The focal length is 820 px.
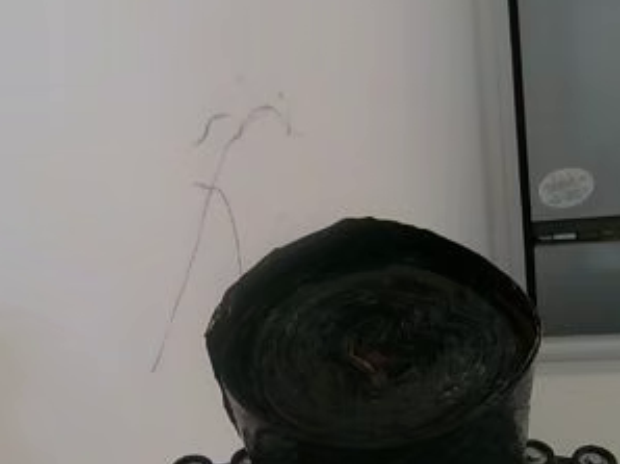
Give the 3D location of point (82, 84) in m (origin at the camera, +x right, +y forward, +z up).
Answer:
(-0.073, 0.274, 0.047)

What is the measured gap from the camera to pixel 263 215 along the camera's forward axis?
0.395 m

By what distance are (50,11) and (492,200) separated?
722 millimetres

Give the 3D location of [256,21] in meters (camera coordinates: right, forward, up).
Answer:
(-0.024, 0.393, 0.097)

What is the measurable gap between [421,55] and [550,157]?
0.351 meters

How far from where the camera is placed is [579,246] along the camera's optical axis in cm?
98.2

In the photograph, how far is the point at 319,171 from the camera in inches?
18.26

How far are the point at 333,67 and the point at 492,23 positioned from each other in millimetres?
436

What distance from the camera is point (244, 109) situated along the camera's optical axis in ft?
1.247

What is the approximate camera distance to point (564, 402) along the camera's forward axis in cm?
76.8

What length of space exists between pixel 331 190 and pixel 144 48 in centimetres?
19.4

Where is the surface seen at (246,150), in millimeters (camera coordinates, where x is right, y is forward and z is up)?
(-28, 380, 36)

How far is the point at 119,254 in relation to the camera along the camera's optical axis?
0.292 m

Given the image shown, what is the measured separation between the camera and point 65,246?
0.872 feet

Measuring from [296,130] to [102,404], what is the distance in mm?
195

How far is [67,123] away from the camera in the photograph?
0.876 feet

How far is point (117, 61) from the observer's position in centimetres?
29.2
